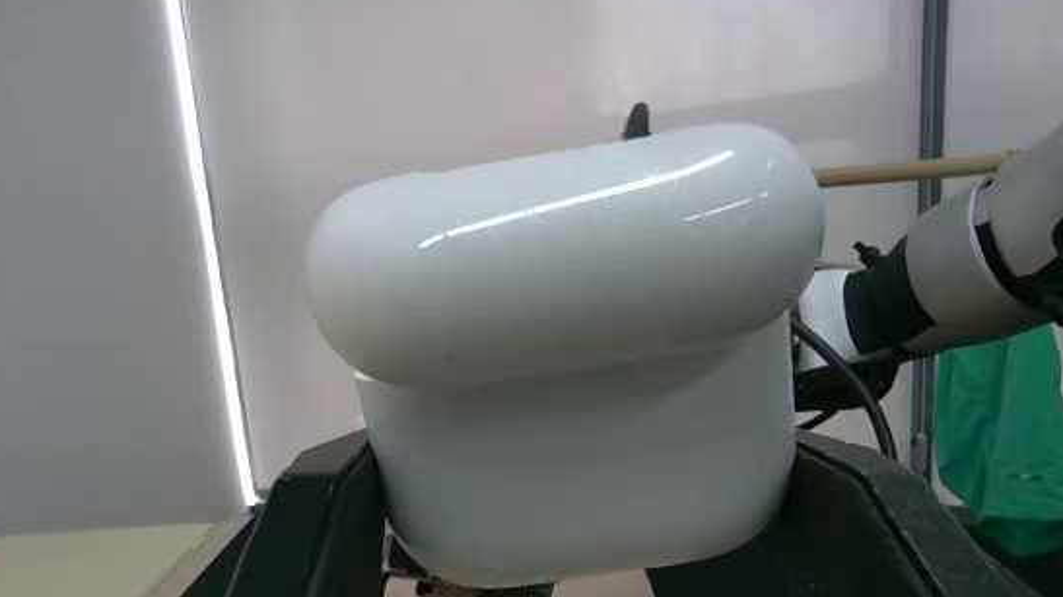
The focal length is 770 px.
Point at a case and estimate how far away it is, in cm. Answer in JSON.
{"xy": [572, 354], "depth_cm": 7.6}
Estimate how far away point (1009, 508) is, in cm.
87.4
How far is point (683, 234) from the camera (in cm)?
7.0
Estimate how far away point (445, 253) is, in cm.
7.2
